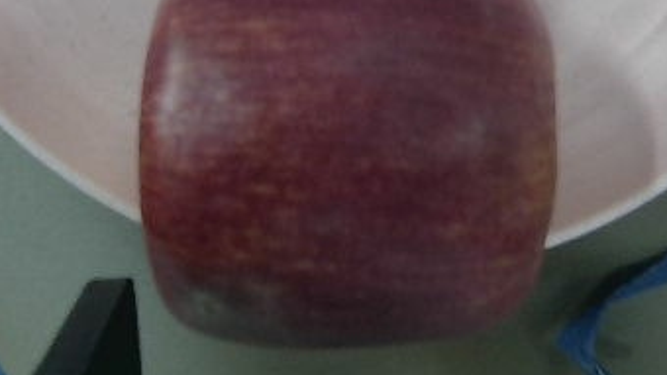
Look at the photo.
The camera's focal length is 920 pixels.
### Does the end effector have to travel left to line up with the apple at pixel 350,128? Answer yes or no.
yes

